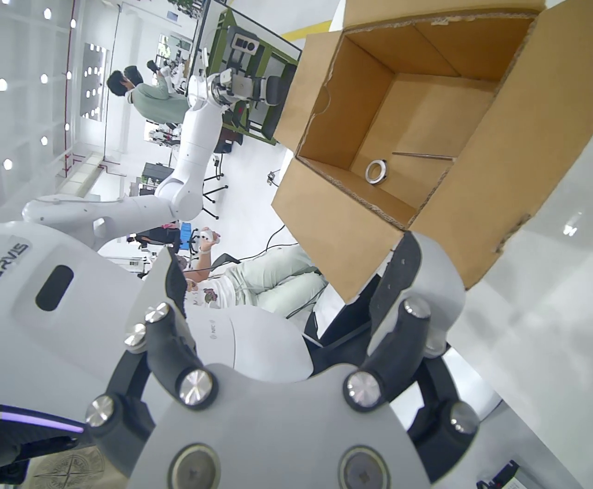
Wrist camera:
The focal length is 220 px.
Which is the more distant of the point at (397, 148) and the point at (523, 295)?
=> point at (397, 148)
Which is the more distant of the point at (253, 349) and the point at (124, 366)?
=> point at (253, 349)
Which is the more distant of the point at (450, 230) and the point at (367, 210)?
=> point at (367, 210)
depth from camera for the point at (395, 48)
[millimeters] Number only.
=> 328
Roughly how far is the point at (523, 295) from the point at (397, 148) in the actual scene? [millimeters] Number only.
=> 317
